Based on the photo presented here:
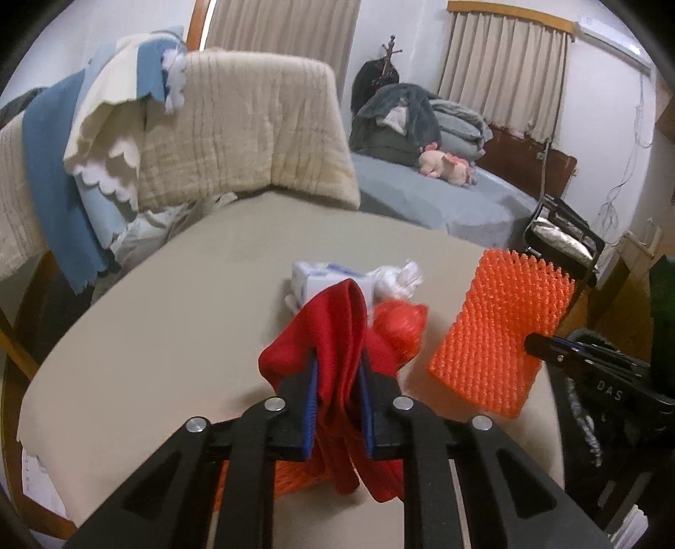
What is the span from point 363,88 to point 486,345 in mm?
2938

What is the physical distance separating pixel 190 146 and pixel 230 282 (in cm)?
25.5

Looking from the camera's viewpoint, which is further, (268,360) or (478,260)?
(478,260)

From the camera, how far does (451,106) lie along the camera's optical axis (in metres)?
1.155

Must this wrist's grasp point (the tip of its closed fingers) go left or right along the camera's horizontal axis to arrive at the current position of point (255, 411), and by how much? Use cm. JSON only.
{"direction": "left", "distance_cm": 2.6}

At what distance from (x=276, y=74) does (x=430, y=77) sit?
3.033 metres

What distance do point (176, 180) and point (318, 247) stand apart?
276 millimetres

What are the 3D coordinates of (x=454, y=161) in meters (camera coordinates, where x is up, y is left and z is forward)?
(0.642, -0.591, 1.108)

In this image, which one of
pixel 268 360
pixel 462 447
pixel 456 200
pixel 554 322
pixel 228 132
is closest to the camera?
pixel 462 447

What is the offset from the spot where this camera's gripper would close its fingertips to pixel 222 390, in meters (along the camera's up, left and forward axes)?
(-0.050, 0.096, 0.057)

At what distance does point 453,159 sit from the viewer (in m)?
1.114

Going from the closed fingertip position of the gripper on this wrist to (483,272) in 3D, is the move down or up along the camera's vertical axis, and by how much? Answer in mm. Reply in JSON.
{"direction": "up", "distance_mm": 50}

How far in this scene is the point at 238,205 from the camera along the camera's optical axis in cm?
44.4

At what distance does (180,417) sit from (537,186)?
2696mm

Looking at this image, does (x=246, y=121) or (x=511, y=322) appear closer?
(x=511, y=322)

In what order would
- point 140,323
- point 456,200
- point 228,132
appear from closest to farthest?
1. point 140,323
2. point 228,132
3. point 456,200

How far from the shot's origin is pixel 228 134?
353mm

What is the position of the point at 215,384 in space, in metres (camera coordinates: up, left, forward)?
(-0.081, 0.103, 0.190)

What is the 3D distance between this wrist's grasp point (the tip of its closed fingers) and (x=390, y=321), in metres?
0.094

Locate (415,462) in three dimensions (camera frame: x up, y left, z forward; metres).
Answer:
(-0.044, -0.020, 0.053)

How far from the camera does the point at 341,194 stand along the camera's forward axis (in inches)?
18.48

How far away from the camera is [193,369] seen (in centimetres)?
19.5

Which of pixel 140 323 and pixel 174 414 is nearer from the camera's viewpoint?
pixel 174 414

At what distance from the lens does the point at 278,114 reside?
15.02 inches

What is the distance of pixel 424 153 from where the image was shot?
3.822ft

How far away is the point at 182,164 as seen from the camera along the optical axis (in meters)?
0.338

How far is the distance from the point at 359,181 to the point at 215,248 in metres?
0.697
